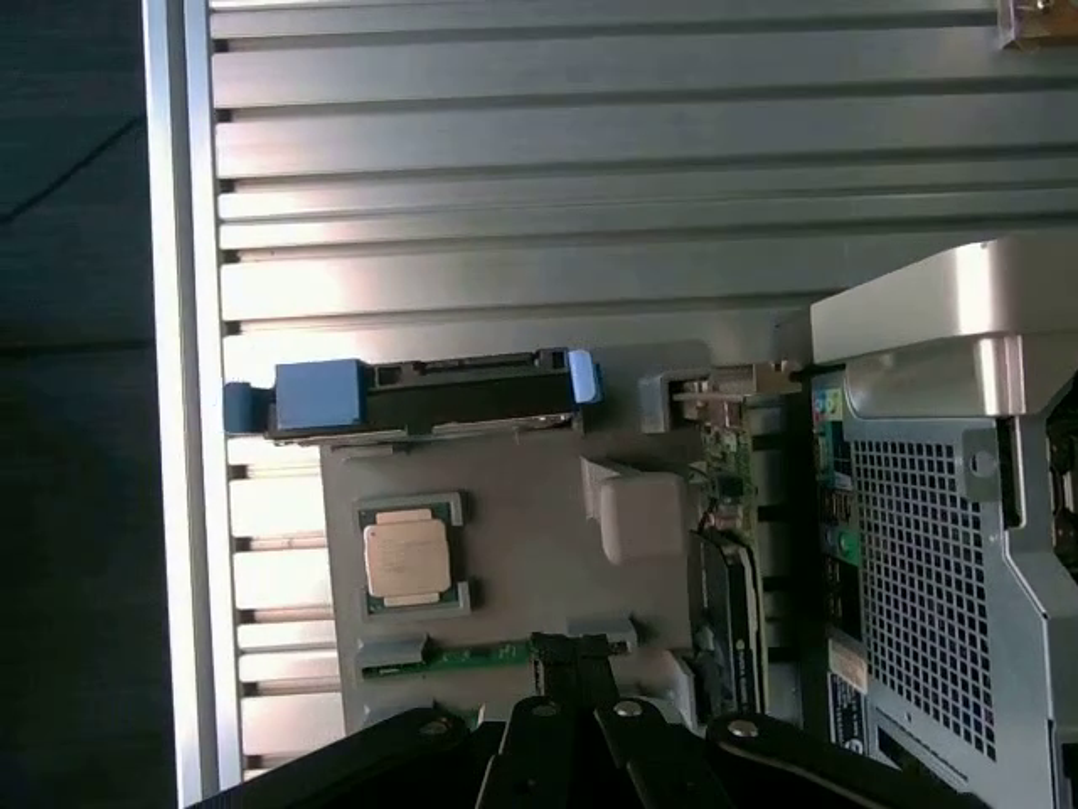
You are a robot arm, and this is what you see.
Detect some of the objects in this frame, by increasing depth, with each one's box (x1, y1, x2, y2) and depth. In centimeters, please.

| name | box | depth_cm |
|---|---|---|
| white plastic part | [598, 472, 687, 565] | 22.5 |
| silver computer case | [808, 233, 1078, 807] | 22.8 |
| green RAM module | [362, 640, 531, 678] | 34.8 |

